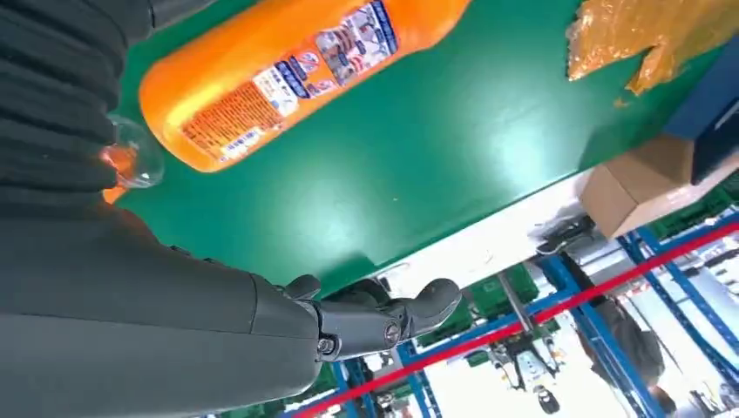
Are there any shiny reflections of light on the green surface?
Yes, bright glare spots.
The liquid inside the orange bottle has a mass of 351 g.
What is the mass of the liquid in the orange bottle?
The liquid in the orange bottle has a mass of 351 g.
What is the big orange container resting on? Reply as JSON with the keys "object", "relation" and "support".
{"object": "orange bottle", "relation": "on", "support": "green surface"}
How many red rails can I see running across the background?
There is one red rail running across the background.
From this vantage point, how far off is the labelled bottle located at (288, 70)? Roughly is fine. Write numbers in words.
Twenty-five centimetres.
